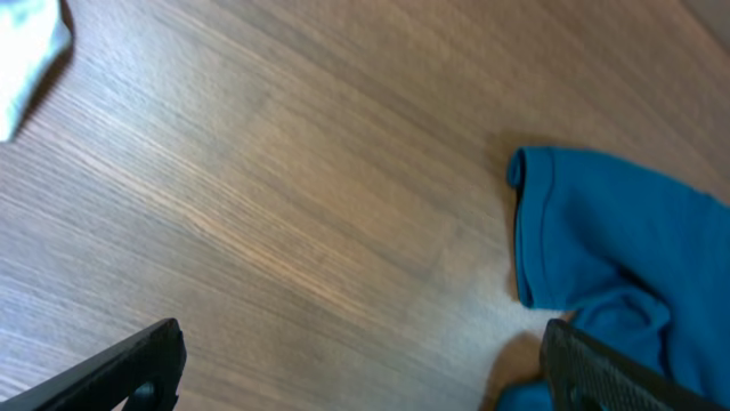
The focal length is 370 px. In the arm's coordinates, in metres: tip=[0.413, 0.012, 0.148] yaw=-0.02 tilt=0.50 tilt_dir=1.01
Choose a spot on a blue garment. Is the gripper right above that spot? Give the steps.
Blue garment: pixel (622, 234)
Going straight down, the gripper lands at: (299, 249)
Error right in the image ≈ 0.250 m
Error up in the image ≈ 0.007 m
Image right, in the arm's axes = (cos(yaw), sin(yaw)) = (cos(-0.02), sin(-0.02)) = (1.000, -0.020)
Image up, in the arm's axes = (-sin(yaw), cos(yaw)) = (0.020, 1.000)
Move = error right · image right + error up · image up = 0.250 · (1.000, -0.020) + 0.007 · (0.020, 1.000) = (0.250, 0.002) m
Target = tip + move = (0.413, 0.012) + (0.250, 0.002) = (0.663, 0.014) m
Distance to move = √(0.250² + 0.002²) = 0.250 m
Lined up (within 0.02 m)? 0.250 ≥ 0.02, so no
